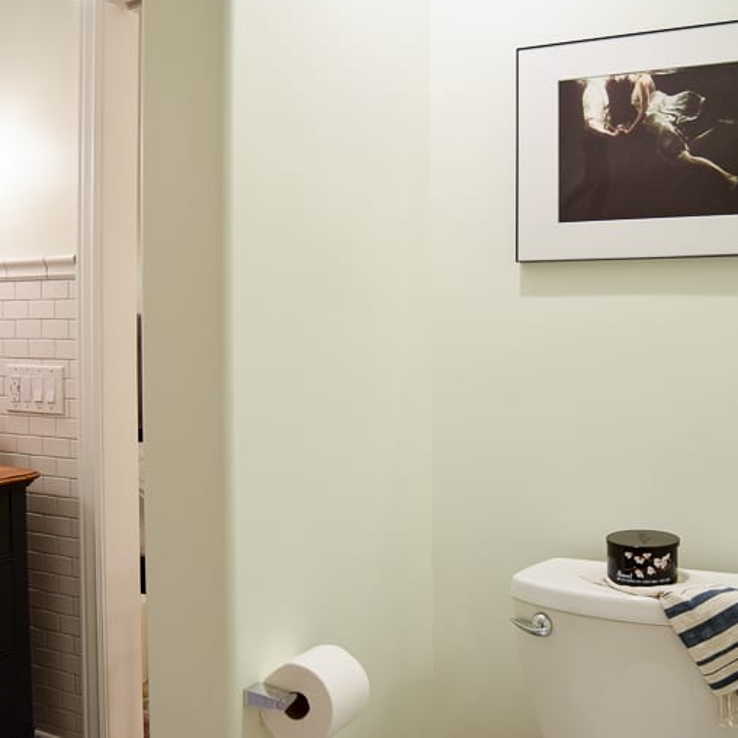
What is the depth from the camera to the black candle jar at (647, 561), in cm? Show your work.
Edge pixels: (606, 556), (678, 556)
Physical size across the line of sight ≈ 12.4 cm
Size in pixels = 678 − 606 = 72 px
Focal length ≈ 780 px
Distance from the camera = focal length × physical size ÷ size in pixels = 780 × 12.4 ÷ 72 = 134.3 cm
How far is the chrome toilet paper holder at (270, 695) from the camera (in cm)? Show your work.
Edge pixels: (243, 691), (294, 703)
Physical size across the line of sight ≈ 7.4 cm
Size in pixels = √((294 − 243)² + (703 − 691)²) = 52 px
Distance from the camera = focal length × physical size ÷ size in pixels = 780 × 7.4 ÷ 52 = 111.0 cm
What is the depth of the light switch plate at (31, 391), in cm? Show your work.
Edge pixels: (4, 388), (64, 388)
Physical size across the line of sight ≈ 16.6 cm
Size in pixels = 64 − 4 = 60 px
Distance from the camera = focal length × physical size ÷ size in pixels = 780 × 16.6 ÷ 60 = 215.8 cm
